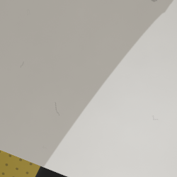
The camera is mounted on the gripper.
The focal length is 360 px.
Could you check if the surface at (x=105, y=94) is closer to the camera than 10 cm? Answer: No
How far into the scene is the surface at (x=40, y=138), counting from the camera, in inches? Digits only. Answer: 12.4
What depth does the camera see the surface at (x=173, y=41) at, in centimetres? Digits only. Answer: 28.2
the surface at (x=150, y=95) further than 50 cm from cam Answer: No
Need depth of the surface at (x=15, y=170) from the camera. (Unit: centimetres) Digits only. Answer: 113.7
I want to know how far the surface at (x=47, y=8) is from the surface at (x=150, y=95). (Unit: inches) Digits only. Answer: 4.2
